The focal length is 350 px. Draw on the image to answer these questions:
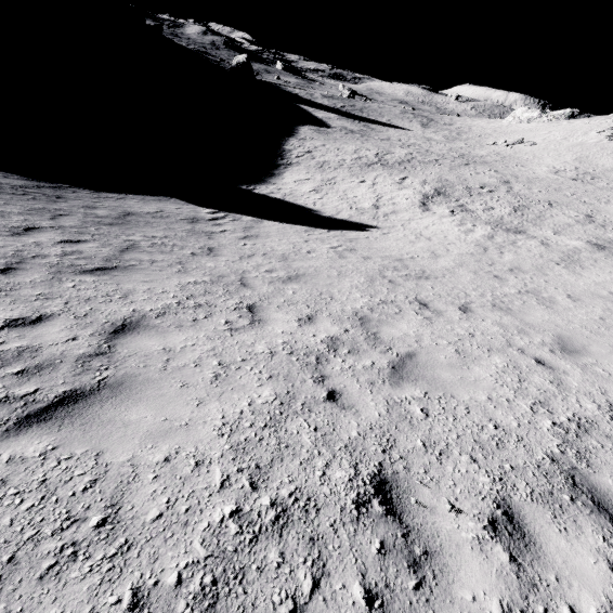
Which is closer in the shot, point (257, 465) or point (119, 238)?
point (257, 465)

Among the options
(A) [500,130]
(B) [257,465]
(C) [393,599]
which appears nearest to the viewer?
(C) [393,599]

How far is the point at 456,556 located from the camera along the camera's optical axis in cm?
260

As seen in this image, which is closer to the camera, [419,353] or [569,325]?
[419,353]

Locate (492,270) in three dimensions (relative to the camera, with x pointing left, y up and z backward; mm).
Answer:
(-6249, 1203, -11805)

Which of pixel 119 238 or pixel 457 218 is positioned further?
pixel 457 218

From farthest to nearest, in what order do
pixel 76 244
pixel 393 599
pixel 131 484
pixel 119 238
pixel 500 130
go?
pixel 500 130, pixel 119 238, pixel 76 244, pixel 131 484, pixel 393 599

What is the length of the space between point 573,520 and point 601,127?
203 ft

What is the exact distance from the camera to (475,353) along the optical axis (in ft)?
19.7

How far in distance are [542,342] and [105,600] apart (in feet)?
25.2

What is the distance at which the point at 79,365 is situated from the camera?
12.7 feet

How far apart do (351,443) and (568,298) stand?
9431 millimetres

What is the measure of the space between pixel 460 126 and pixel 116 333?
70626mm

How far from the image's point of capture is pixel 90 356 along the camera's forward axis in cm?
405

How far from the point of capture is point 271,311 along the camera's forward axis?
6562 millimetres

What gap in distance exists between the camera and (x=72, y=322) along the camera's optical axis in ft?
15.5

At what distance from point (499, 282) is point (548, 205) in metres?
15.0

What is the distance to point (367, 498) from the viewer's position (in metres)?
2.93

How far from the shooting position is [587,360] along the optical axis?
6.39 metres

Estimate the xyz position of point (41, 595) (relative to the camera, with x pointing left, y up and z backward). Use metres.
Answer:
(1.49, -1.62, -1.88)

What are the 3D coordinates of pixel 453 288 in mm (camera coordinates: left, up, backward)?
(-4080, 482, -9730)

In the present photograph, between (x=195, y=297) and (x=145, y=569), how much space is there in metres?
4.85

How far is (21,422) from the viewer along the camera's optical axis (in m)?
2.95
